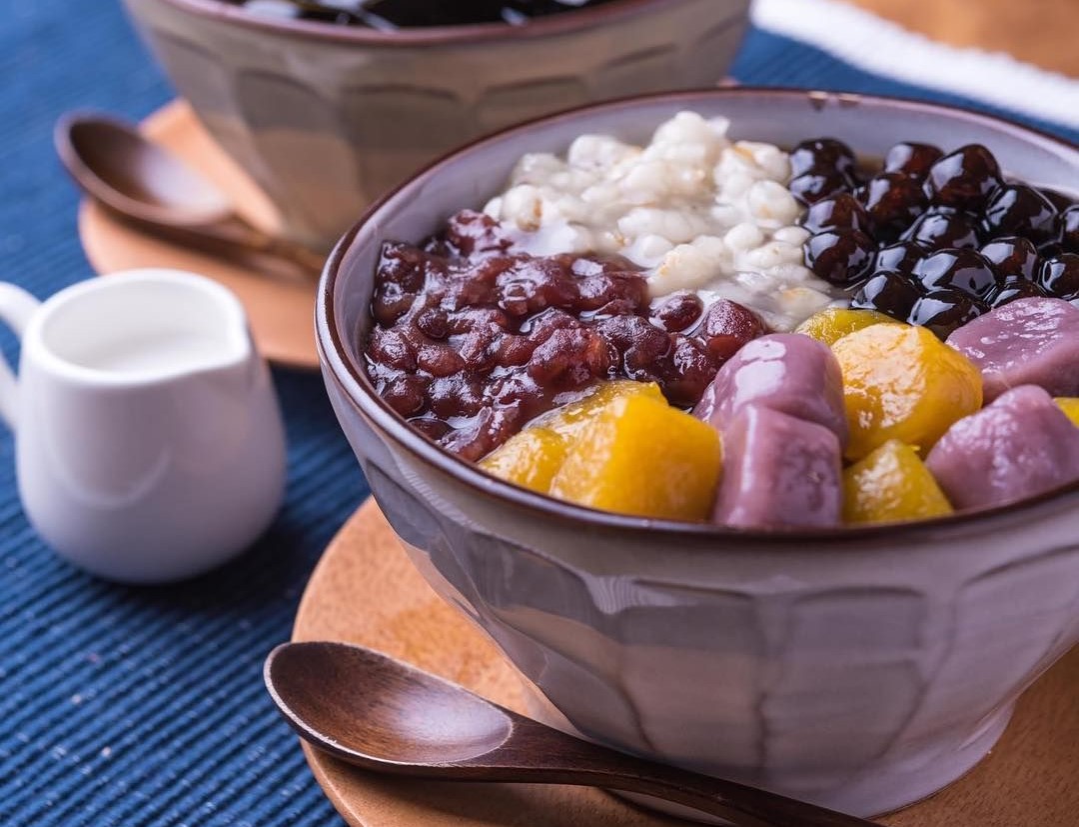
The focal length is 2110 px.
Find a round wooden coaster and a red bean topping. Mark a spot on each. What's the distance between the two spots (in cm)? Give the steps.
Round wooden coaster: at (252, 288), depth ≈ 43.1 cm
Red bean topping: at (527, 334), depth ≈ 31.9 cm
Difference across the image ≈ 5.8 cm
Depth difference = 43.1 - 31.9 = 11.2 cm
Total distance = sqrt(difference across the image^2 + depth difference^2) = sqrt(5.8^2 + 11.2^2) = 12.6 cm
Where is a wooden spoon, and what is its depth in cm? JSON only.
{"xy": [170, 197], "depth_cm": 46.2}
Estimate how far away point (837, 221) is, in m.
0.34
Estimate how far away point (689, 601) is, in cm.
27.2
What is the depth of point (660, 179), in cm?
34.6
